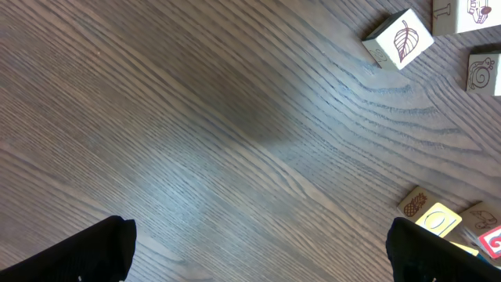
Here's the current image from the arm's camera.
(1) Relative to the TCP, is the leaf cube at 398,41 off to the right? Write 1 for yes and 0 for no.
Solution: 1
(2) How far ahead of the fingertips is the leaf cube at 398,41, measured along the gripper's pointing direction? Give it in centimeters.
Solution: 12.0
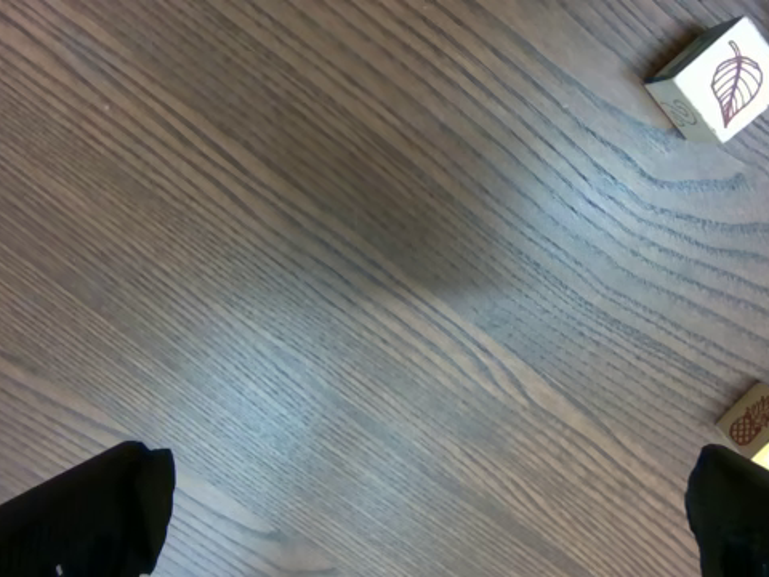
(3) Relative to the TCP, is the leaf cube at 729,80 off to the right? Write 1 for yes and 0 for no.
Solution: 1
(4) How far ahead of the fingertips is the pineapple cube at 752,420, measured along the gripper's pointing direction? Give it in centimeters.
Solution: 11.1
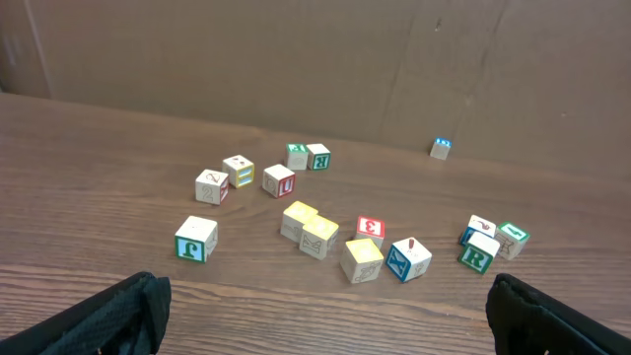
(5) How far ahead of the fingertips is the scattered cubes at 320,237, measured along the gripper's pointing direction? Give it in centimeters.
Solution: 19.6
